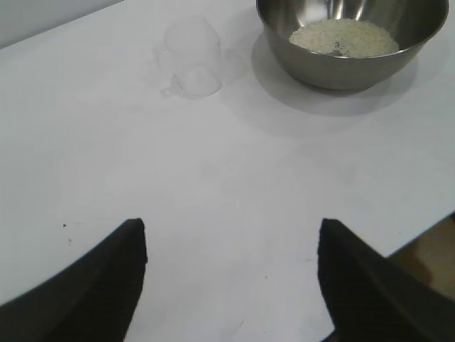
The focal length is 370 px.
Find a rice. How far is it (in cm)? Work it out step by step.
Position in the image: (335, 37)
Edges: (293, 32), (397, 42)
Span in pixels = √((397 - 293)² + (42 - 32)²) = 104 px
Physical span ≈ 13.4 cm
Depth = focal length × physical span / span in pixels = 370 × 13.4 / 104 = 47.7 cm
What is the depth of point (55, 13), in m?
0.59
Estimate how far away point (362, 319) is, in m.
0.09
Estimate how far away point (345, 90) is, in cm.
45.5
